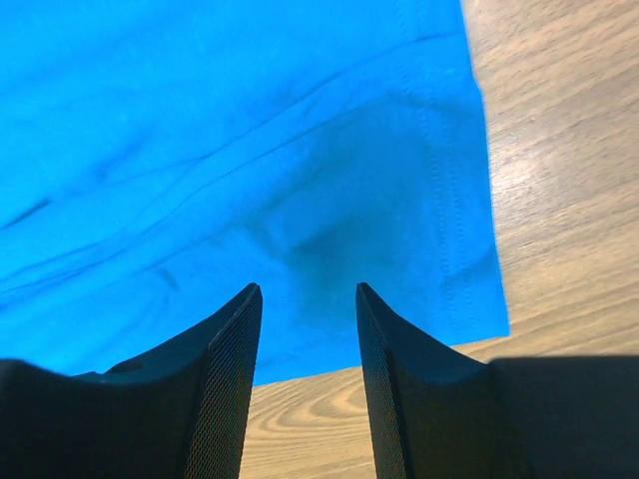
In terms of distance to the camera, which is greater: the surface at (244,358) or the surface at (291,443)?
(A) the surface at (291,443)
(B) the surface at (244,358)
A
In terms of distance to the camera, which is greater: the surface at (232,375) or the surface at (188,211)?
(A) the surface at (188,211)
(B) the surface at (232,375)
A
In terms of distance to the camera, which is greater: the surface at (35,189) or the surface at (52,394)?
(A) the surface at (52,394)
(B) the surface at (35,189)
B
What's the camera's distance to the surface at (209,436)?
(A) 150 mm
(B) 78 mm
B
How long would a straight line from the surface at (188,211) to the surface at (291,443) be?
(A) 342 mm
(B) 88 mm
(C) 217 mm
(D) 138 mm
D
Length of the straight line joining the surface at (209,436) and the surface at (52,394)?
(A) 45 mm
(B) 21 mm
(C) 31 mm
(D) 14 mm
A
